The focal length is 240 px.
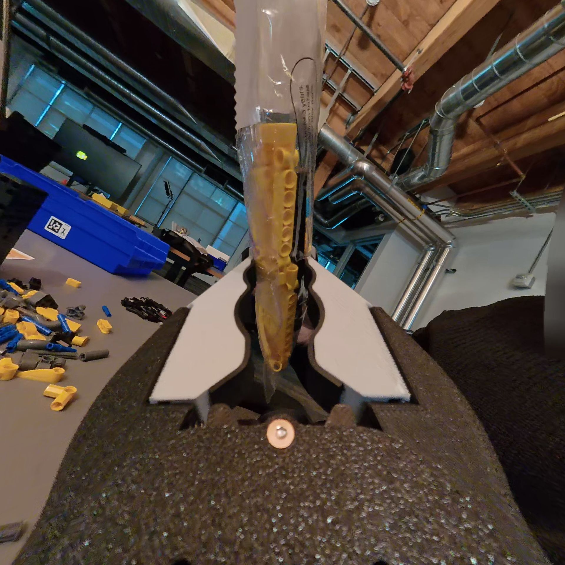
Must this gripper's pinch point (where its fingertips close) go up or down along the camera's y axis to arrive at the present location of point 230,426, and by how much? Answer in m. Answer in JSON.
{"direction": "down", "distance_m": 0.048}

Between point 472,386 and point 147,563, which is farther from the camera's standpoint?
point 472,386

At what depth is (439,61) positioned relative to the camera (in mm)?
2163

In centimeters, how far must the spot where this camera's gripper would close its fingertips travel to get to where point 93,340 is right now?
22.7

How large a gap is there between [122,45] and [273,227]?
606.8 cm

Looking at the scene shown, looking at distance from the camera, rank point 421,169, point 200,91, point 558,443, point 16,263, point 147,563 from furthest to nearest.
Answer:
1. point 200,91
2. point 421,169
3. point 16,263
4. point 558,443
5. point 147,563

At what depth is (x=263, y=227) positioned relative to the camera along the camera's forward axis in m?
0.12

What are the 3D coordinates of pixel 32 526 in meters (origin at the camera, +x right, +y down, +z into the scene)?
(-0.105, 0.102, 0.099)

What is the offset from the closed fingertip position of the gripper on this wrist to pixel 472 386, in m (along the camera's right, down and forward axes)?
(0.192, 0.119, 0.087)

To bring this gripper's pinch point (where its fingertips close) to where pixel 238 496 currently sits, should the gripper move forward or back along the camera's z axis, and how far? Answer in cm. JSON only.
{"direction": "back", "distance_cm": 11.0}

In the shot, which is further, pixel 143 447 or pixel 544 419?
pixel 544 419

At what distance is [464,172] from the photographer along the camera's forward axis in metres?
2.54

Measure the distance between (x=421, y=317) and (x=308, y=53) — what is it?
3.30m

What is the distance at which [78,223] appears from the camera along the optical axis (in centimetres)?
47.5

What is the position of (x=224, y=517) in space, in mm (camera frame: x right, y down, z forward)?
(-10, 40, 41)

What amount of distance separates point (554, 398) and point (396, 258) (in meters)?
3.40

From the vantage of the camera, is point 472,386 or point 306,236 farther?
point 472,386

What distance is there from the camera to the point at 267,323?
13.7cm

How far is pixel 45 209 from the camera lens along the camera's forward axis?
0.47 m

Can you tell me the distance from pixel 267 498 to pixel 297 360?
1.035 feet

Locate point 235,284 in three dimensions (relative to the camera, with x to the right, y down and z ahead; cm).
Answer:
(-2.1, 0.1, 10.7)

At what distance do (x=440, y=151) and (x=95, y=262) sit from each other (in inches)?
106.70

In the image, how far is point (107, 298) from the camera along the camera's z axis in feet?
1.19

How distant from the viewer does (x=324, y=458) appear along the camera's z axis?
1.90 inches

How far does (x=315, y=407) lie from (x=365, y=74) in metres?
3.50

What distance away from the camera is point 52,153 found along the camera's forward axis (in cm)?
175.0

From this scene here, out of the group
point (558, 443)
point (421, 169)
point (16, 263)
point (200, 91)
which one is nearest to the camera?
point (558, 443)
